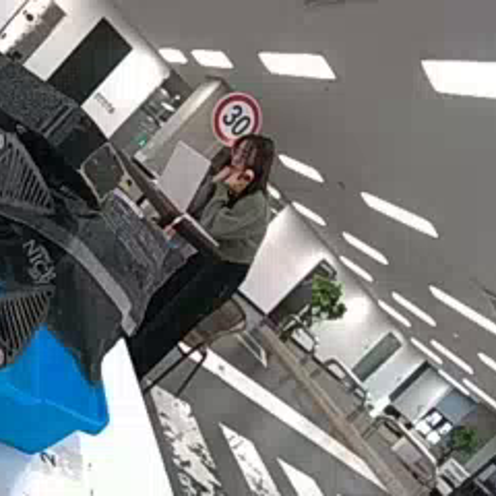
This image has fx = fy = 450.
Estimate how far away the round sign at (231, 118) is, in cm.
372.9
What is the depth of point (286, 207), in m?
7.13
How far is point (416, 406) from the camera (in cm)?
654.8
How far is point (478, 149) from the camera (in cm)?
316.7
